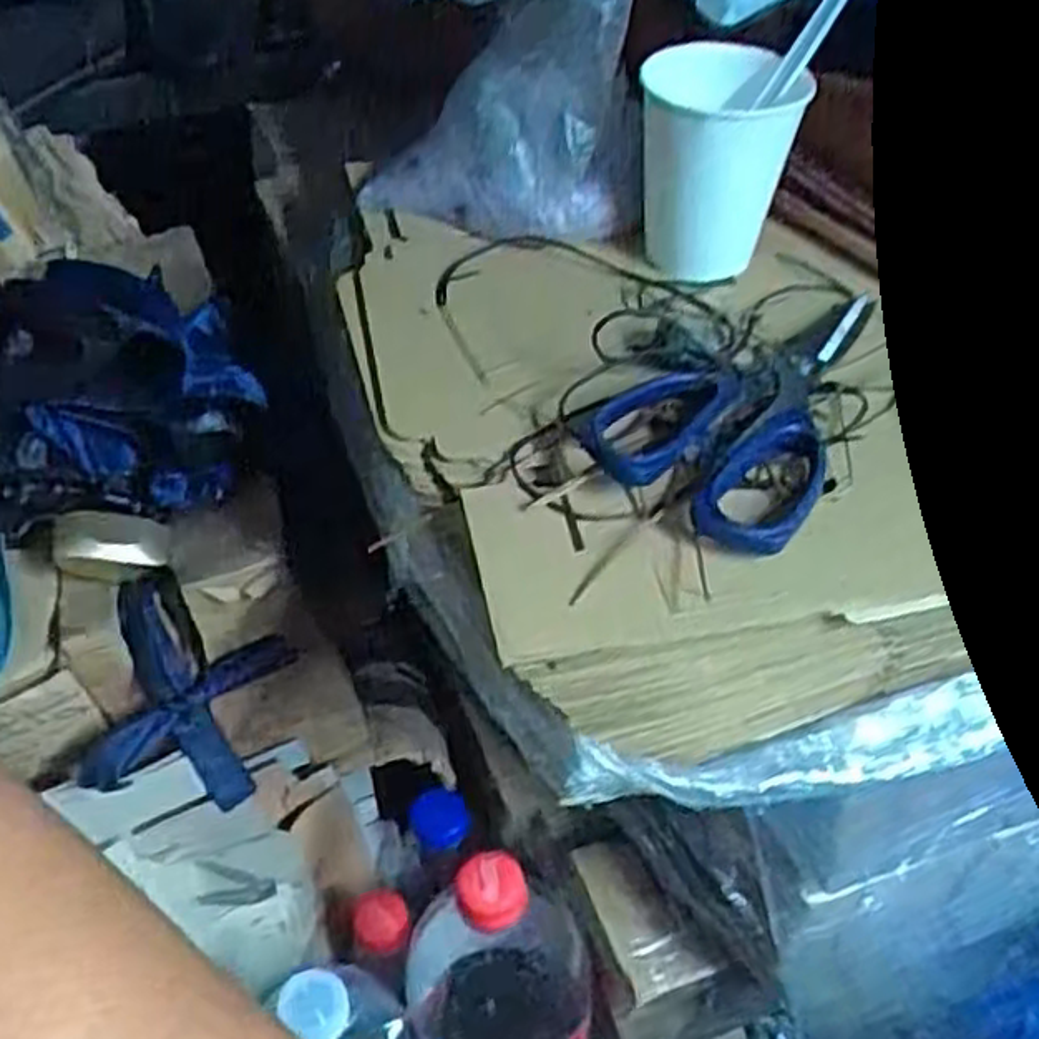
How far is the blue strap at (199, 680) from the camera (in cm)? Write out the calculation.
Edge pixels: (162, 568), (110, 791)
Real span across the view ~ 11.1 cm
Span in the image = sqrt((162 - 110)**2 + (791 - 568)**2) = 229 px
Focal length ~ 1110 px
Depth = focal length * real span / span in the image = 1110 * 11.1 / 229 = 53.8 cm
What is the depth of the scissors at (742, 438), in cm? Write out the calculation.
Edge pixels: (574, 429), (874, 308)
Real span across the view ~ 13.1 cm
Span in the image = sqrt((874 - 574)**2 + (429 - 308)**2) = 323 px
Depth = focal length * real span / span in the image = 1110 * 13.1 / 323 = 45.0 cm
